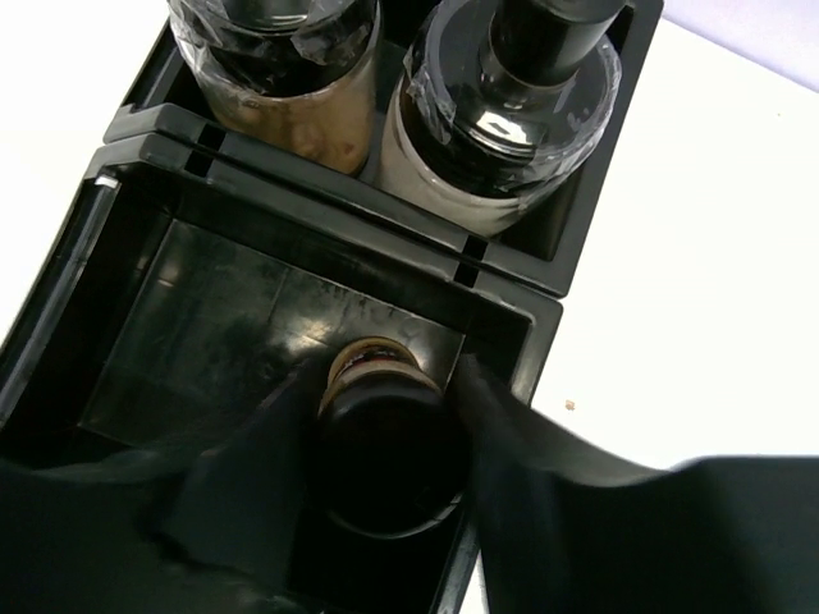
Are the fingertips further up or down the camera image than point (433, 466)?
up
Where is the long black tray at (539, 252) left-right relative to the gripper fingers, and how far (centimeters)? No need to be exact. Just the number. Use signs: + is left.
-5
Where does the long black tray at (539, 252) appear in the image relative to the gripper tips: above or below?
above
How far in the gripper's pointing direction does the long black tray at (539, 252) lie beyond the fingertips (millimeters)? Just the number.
45
